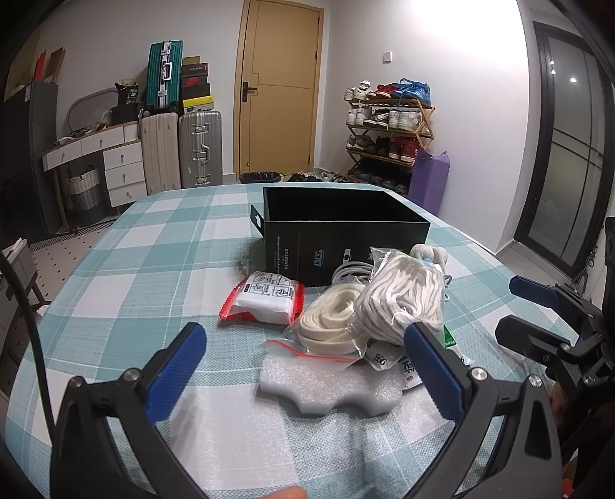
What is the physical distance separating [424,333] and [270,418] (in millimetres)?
108

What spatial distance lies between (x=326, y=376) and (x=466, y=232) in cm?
159.0

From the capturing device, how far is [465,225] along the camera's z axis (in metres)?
1.294

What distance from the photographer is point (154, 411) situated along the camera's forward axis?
5.2cm

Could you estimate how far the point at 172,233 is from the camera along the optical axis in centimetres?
33.1

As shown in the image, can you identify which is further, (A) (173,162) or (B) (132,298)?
(A) (173,162)

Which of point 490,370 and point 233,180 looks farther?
point 233,180

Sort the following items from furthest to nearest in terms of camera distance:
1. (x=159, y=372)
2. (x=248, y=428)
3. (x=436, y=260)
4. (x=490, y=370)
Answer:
(x=436, y=260), (x=490, y=370), (x=248, y=428), (x=159, y=372)

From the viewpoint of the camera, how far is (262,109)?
2.081m

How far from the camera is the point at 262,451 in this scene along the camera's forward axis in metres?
0.103

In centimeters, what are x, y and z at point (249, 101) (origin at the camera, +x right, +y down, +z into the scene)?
(-57.0, -154.9, 197.1)

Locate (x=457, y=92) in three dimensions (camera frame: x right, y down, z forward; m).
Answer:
(0.972, -1.044, 1.000)

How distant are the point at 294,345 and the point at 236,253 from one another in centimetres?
17.3

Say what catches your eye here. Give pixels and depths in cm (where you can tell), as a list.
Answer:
- yellow door (281, 88): 202.4 cm
- white plush toy (429, 253): 23.0 cm
- teal-and-white checked cloth (154, 269): 24.8 cm
- shoe rack (388, 134)
- open black box (346, 230): 21.9 cm
- red-edged white packet (265, 298): 19.2 cm

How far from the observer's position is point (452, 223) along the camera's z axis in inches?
54.31

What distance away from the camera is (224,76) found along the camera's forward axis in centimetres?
169.8

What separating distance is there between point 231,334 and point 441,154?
1661mm

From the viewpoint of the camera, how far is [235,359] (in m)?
0.162
